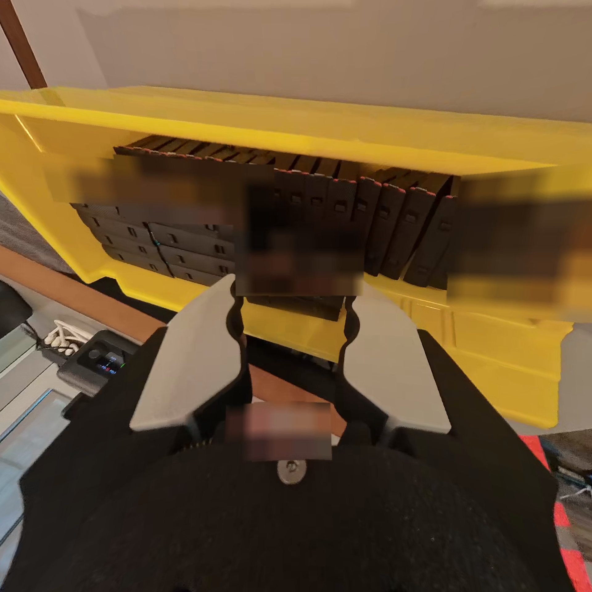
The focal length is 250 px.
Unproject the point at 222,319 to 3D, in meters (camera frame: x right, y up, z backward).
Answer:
(-0.028, -0.009, -0.093)

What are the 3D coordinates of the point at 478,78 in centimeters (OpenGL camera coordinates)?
(8.4, 9.9, -11.3)

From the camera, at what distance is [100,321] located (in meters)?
0.275

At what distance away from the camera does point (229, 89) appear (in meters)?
0.151

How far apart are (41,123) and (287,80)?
12.9 centimetres

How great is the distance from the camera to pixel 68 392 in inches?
119.02

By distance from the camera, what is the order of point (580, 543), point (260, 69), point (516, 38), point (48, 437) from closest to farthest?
point (516, 38) < point (260, 69) < point (580, 543) < point (48, 437)

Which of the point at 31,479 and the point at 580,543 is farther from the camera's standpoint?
the point at 580,543

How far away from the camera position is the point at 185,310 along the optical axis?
0.320 feet

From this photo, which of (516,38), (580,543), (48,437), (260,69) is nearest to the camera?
(516,38)

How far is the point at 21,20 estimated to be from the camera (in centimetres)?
16.3

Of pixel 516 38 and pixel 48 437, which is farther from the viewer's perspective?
pixel 48 437

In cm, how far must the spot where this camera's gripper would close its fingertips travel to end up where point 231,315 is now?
5.5

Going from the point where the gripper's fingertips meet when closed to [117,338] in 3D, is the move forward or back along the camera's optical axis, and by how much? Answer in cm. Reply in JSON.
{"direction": "forward", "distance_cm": 13.7}

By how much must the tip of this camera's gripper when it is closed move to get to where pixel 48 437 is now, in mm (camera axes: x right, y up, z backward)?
(-2782, -1601, -2653)

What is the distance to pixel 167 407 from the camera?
0.063 meters

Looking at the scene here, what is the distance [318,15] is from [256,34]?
0.110 feet

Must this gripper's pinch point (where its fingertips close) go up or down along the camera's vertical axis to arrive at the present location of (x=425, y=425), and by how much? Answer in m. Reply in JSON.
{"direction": "down", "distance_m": 0.041}

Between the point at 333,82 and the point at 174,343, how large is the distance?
0.151 meters

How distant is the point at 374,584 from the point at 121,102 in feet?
0.493

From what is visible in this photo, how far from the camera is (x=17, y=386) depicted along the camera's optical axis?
111.68 inches

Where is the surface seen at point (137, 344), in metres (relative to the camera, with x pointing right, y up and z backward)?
(-0.180, -0.055, -0.282)

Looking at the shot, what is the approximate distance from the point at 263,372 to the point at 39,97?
265 mm

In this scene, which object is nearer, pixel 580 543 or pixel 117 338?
pixel 117 338

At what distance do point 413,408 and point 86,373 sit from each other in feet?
1.026

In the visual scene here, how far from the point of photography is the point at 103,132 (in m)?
0.151

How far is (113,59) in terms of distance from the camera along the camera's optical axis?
161mm
